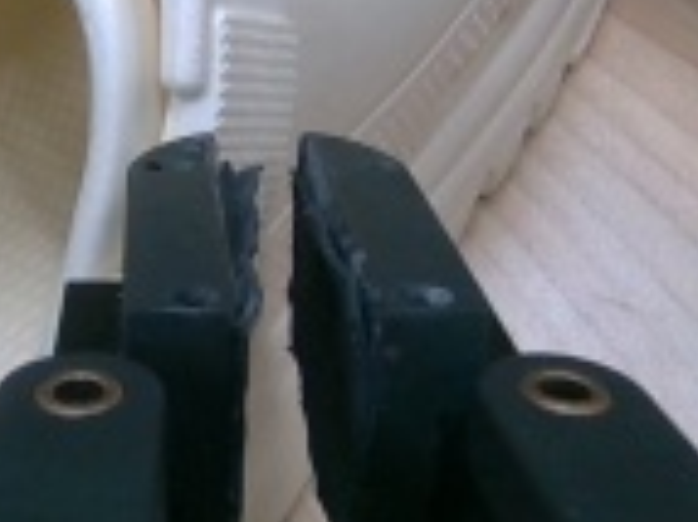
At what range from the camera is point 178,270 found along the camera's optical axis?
8.0 cm

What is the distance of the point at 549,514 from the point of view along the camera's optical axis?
2.53 inches

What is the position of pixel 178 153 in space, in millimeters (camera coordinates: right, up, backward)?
(-16, 10, -99)

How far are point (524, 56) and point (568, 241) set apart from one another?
1.29 inches

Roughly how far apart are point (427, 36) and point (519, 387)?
95mm

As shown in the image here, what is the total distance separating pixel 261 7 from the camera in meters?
0.116

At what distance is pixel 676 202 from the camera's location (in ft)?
0.631

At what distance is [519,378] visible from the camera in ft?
0.253

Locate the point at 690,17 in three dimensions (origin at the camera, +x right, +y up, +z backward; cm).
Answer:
(6.3, 4.6, -20.8)

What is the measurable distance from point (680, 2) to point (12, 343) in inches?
5.47

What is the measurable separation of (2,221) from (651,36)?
124 millimetres

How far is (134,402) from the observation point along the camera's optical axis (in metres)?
0.069

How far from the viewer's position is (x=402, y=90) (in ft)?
0.520

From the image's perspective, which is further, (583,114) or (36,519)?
(583,114)

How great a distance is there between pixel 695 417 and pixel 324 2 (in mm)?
88

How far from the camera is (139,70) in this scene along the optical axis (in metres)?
0.108

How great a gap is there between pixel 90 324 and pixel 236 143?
36mm

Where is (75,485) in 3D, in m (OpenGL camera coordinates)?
(-0.016, -0.013, -0.061)

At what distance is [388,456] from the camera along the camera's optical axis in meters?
0.081
